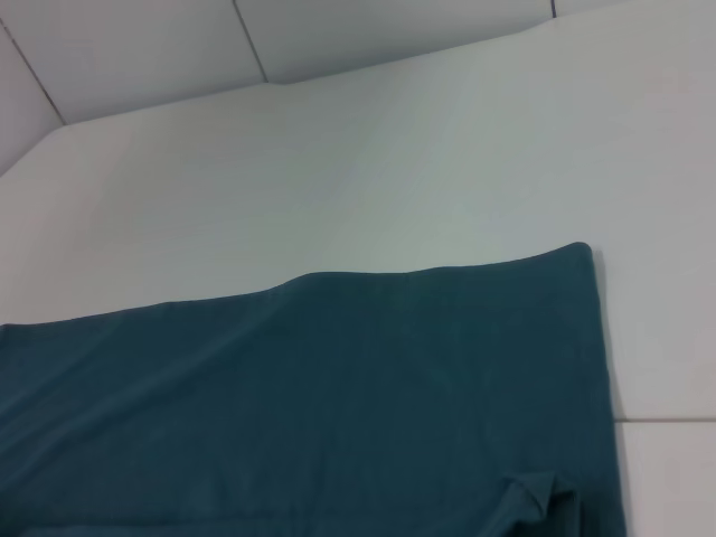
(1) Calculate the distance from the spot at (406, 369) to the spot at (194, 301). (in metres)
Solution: The distance is about 0.225 metres.
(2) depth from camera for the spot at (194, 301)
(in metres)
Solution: Depth: 0.573 metres.
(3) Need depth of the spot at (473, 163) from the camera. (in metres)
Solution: I'd estimate 0.604 metres.
